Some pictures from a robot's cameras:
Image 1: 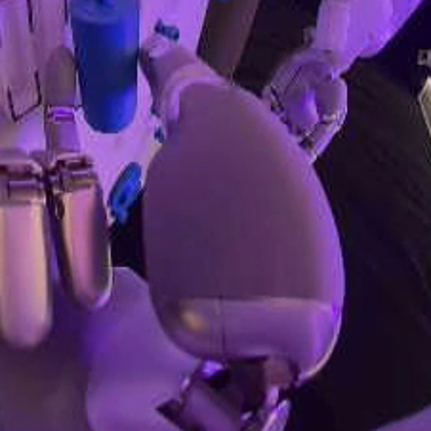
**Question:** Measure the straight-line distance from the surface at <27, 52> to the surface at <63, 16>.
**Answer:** Somewhere around 23 mm.

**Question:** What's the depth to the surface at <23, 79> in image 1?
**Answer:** Roughly 92 mm.

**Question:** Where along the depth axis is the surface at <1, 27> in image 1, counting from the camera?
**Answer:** The surface at <1, 27> in image 1 sits about 65 mm away.

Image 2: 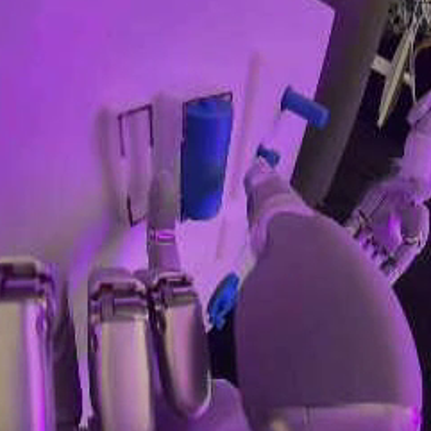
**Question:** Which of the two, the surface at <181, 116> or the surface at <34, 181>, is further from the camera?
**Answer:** The surface at <181, 116> is more distant.

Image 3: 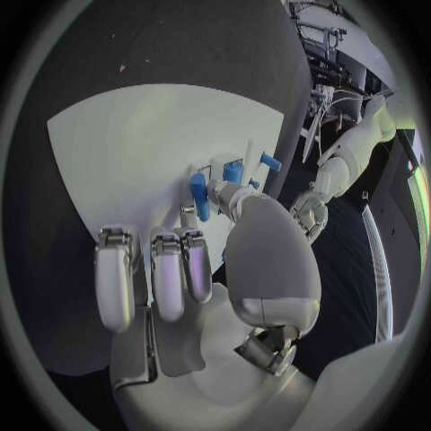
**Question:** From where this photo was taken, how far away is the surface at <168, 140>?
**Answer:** Estimated at 99 mm.

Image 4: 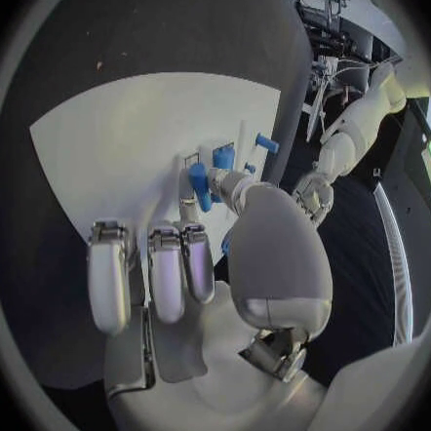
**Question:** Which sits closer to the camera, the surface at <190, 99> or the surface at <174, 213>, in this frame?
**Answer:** Going with the surface at <190, 99>.

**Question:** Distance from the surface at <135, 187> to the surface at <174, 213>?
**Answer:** Estimated: 65 mm.

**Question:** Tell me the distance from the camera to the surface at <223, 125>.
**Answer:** Its depth is about 161 mm.

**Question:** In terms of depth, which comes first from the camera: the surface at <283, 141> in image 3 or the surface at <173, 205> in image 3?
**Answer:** That's the surface at <173, 205> in image 3.

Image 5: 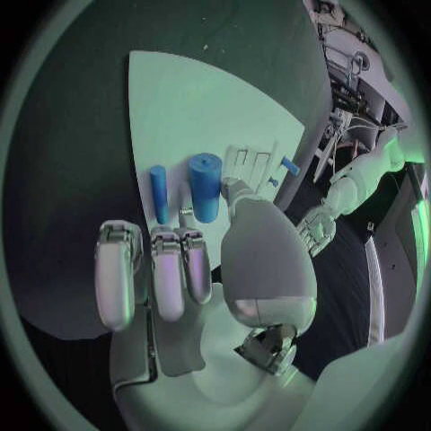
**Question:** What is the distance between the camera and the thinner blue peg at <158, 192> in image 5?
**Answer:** Looks like 101 mm.

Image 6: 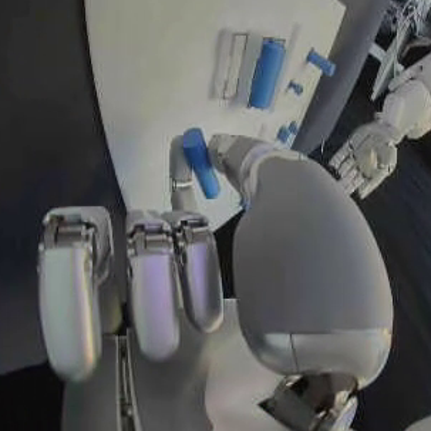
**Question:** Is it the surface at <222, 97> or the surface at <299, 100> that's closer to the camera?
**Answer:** The surface at <222, 97>, it seems.

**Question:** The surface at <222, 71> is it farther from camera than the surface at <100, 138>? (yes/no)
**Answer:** Yes

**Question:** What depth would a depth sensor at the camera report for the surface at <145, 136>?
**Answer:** Somewhere near 165 mm.

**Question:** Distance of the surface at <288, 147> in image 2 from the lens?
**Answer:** Estimated at 299 mm.

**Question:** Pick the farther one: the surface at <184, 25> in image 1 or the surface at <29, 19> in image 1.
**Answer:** The surface at <184, 25> in image 1 is farther.

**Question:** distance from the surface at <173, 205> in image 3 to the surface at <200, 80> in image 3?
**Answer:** Looks like 113 mm.

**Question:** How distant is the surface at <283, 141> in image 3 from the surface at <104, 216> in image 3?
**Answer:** My estimate is 452 mm.

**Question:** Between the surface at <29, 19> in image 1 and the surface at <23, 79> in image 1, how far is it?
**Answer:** They're about 27 mm apart.

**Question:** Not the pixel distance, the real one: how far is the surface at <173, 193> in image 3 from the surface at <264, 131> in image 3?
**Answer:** Estimated: 202 mm.

